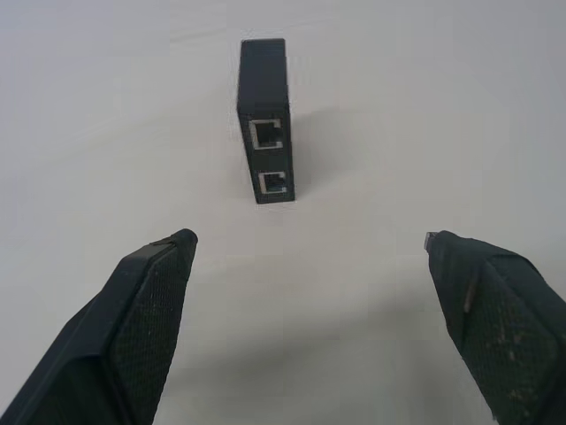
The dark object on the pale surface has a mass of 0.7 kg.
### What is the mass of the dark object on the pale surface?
Its mass is 0.7 kg.

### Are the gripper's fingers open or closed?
The gripper's fingers are open, with a wide gap between them.

### Is it the case that point <141, 269> lies farther from the camera than point <251, 158>? Reply YES or NO.
NO.

### How far from point <486, 354> is the small black box at <264, 119>? I need it in inches. Reply in plain English.
It comes to 3.7 inches.

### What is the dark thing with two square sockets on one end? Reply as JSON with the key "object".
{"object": "small black box with two ports that look like network sockets"}

### How far is the small black box at <264, 119> from where the picture was taken? I need it in inches. Reply in plain English.
Depth: 4.8 inches.

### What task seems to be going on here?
The gripper seems to be approaching a small dark device, perhaps to pick it up.

